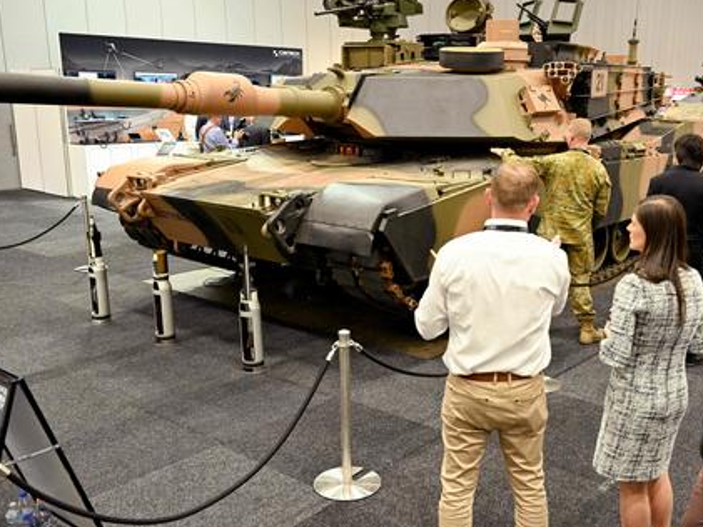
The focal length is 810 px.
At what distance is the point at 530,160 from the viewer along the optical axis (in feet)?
21.5

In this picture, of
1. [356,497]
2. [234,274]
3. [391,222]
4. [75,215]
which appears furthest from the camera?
[75,215]

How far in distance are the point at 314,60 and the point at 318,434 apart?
15834 mm

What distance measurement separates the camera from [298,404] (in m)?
5.76

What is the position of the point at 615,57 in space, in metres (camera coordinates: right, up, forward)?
(3.17, 2.48, 9.45)

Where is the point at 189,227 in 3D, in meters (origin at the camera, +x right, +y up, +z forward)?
(-1.43, 0.32, 7.33)

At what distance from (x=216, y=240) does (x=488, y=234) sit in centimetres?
441

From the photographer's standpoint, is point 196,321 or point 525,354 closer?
point 525,354

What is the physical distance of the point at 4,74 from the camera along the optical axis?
501 cm

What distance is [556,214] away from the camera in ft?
21.2

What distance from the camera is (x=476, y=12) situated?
28.0 feet

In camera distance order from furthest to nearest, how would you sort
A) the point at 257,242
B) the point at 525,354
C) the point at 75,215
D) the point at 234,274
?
1. the point at 75,215
2. the point at 234,274
3. the point at 257,242
4. the point at 525,354

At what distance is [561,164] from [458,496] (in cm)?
378

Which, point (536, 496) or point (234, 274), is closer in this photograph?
point (536, 496)

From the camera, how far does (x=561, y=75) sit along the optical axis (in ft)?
25.0

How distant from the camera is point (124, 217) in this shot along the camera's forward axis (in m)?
7.71

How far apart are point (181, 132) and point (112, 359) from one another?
10.5 meters

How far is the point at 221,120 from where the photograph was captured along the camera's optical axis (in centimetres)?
1558

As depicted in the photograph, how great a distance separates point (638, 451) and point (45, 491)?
264cm

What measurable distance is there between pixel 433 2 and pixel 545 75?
1496cm

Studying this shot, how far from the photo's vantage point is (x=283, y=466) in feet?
15.9

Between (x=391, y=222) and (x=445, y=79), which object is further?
(x=445, y=79)

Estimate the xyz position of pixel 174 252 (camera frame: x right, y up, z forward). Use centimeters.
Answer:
(-182, 11, 855)
